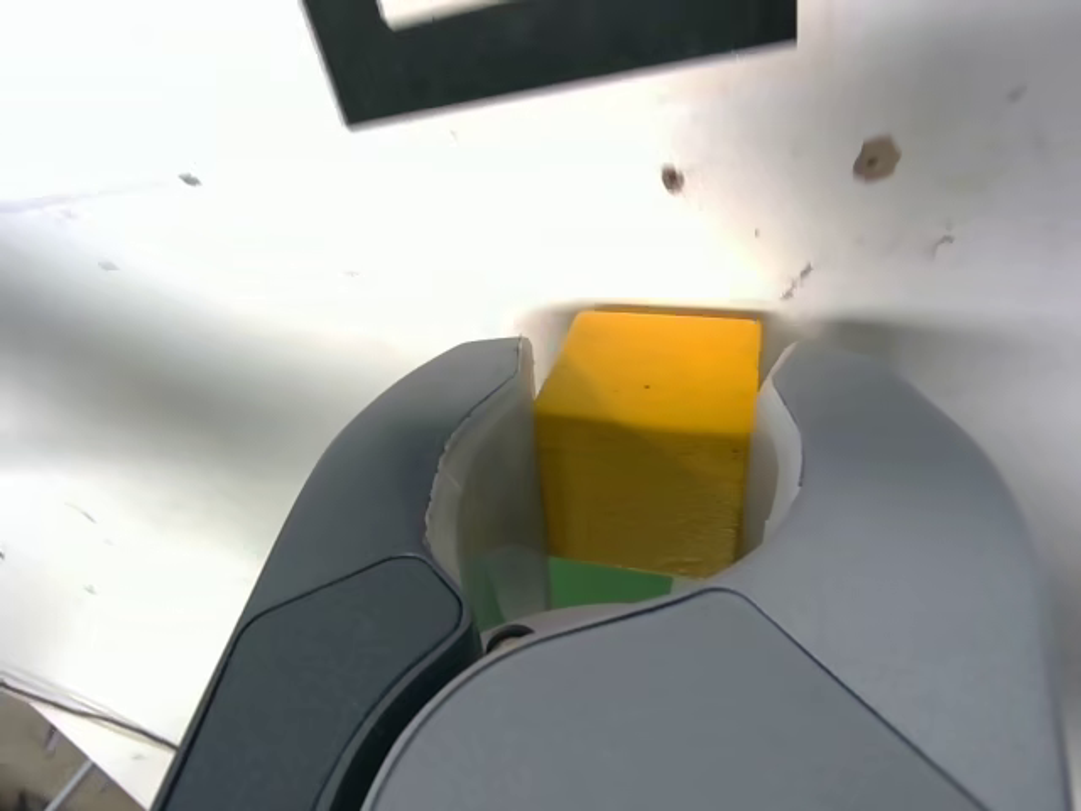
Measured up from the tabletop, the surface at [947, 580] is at 0.091 m.
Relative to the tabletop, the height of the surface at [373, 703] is 0.114 m.
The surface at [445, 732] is 0.117 m above the tabletop.
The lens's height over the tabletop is 0.141 m.
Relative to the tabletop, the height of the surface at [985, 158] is 0.000 m.
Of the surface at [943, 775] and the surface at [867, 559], the surface at [943, 775] is higher.
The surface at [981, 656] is 0.099 m above the tabletop.
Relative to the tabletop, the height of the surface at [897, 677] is 0.103 m.
